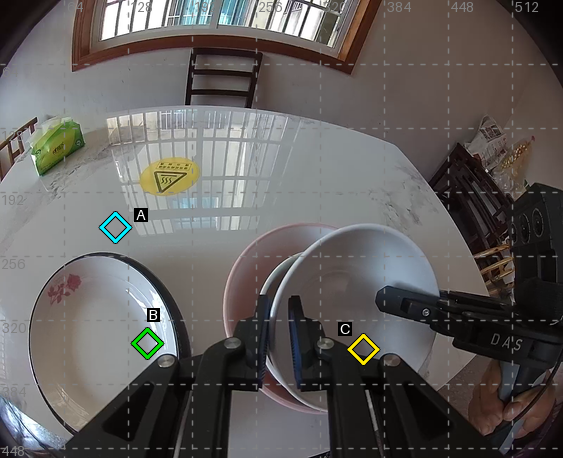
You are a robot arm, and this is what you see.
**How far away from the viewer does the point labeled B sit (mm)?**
approx. 150 millimetres

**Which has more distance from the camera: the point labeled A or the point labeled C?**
the point labeled A

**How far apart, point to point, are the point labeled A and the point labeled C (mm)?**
approx. 298 millimetres

